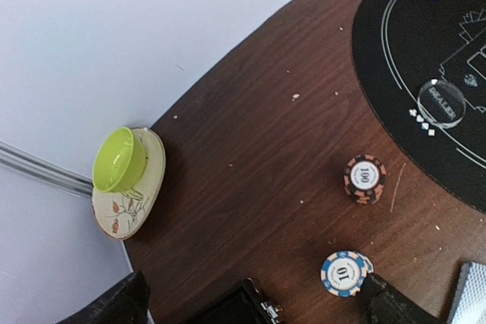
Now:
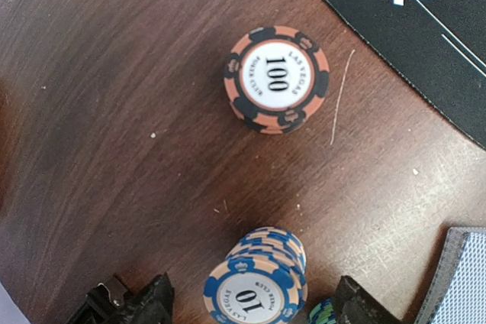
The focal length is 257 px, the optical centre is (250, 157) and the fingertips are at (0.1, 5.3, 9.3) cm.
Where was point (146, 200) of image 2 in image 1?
[291, 235]
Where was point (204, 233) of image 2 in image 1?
[321, 254]
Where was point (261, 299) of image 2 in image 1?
[348, 273]
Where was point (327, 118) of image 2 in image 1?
[389, 199]
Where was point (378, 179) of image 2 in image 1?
[415, 231]
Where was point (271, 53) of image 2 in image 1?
[363, 166]
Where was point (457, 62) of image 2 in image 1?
[465, 163]
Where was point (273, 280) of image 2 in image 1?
[356, 262]
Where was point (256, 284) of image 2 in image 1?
[347, 264]
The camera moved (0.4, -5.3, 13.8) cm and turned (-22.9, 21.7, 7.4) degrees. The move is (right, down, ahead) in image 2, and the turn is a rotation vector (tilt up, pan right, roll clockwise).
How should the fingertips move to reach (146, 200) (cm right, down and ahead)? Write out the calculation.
Match in image 1: (291, 235)
Lens distortion: small
Corrected for the turn = (291, 235) rotated by (22.9, -21.7, -7.4) degrees = (194, 130)
Disparity in y = 130 − 200 = -70 px
Pixels from centre = 130 − 157 = -27 px
Depth = (focal length × move down − pixels from centre × move ahead) ÷ disparity = (257 × (-5.3) − (-27) × 13.8) ÷ (-70) = (-1362.1 − (-372.6)) ÷ (-70) = -989.5 ÷ (-70) = 14.1 cm
Right of the camera ≈ -6.1 cm
Down from the camera ≈ 2.5 cm
Offset = (right, down, depth) − fingertips = (-6.1, 2.5, 14.1) − (0.1, 5.3, 9.3) = (-6.2, -2.8, 4.8) cm
Would the fingertips close on that exact spot? no
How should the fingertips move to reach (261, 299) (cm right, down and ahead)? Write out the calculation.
Match in image 1: (348, 273)
Lens distortion: significant, but it mostly cancels in the depth
Corrected for the turn = (348, 273) rotated by (22.9, -21.7, -7.4) degrees = (248, 153)
Disparity in y = 153 − 299 = -146 px
Pixels from centre = 153 − 157 = -4 px
Depth = (focal length × move down − pixels from centre × move ahead) ÷ disparity = (257 × (-5.3) − (-4) × 13.8) ÷ (-146) = (-1362.1 − (-55.2)) ÷ (-146) = -1306.9 ÷ (-146) = 9.0 cm
Right of the camera ≈ 0.4 cm
Down from the camera ≈ 5.6 cm
Offset = (right, down, depth) − fingertips = (0.4, 5.6, 9.0) − (0.1, 5.3, 9.3) = (0.3, 0.3, -0.3) cm
Would the fingertips close on that exact spot? yes
